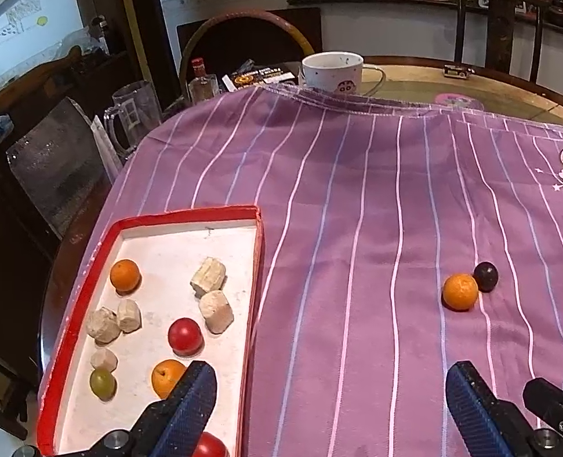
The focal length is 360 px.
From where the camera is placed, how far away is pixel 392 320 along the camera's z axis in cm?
30.3

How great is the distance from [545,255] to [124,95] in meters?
0.710

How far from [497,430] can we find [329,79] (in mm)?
560

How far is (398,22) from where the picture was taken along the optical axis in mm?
1386

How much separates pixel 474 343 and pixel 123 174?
0.510 metres

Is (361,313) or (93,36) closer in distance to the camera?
(361,313)

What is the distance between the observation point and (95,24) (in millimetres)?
1269

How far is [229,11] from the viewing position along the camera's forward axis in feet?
5.313

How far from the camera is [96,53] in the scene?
4.126 feet

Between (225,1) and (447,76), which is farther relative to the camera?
(225,1)

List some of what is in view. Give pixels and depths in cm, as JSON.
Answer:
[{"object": "small bottle", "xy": [202, 80], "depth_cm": 72.5}, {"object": "white mug", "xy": [332, 73], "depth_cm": 53.1}, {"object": "red-rimmed white tray", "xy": [73, 320], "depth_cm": 33.3}, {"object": "dark plum", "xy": [486, 277], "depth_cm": 29.7}, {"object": "green grape", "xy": [102, 382], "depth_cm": 27.9}]

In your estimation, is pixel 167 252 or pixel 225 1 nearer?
pixel 167 252

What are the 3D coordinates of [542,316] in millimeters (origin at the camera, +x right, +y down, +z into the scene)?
(251, 80, 269)

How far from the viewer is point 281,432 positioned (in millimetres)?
244

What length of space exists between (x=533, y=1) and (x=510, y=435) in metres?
1.696

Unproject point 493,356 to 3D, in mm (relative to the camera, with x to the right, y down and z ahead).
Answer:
(182, 109, 254)

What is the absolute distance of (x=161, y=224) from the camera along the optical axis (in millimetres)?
432

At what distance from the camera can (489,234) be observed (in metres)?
0.349
